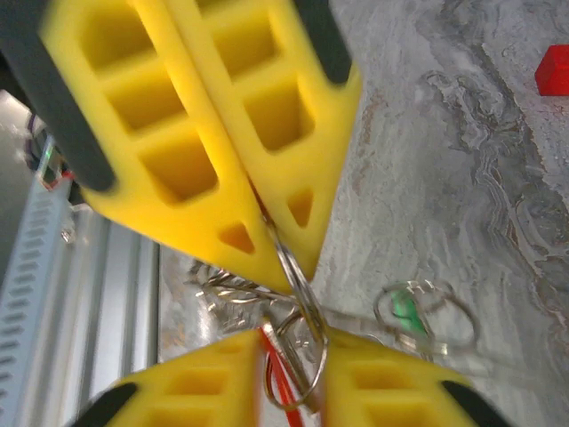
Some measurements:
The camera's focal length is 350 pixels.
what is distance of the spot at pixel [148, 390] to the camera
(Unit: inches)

It's about 2.5 inches away.

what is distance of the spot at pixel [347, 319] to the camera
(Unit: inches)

It's about 9.1 inches away.

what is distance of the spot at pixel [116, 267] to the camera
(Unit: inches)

It's about 11.0 inches away.

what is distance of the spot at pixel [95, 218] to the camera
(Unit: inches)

It's about 12.2 inches away.

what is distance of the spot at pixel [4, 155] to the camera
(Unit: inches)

It's about 14.8 inches away.

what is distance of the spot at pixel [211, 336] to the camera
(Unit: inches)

It's about 9.4 inches away.

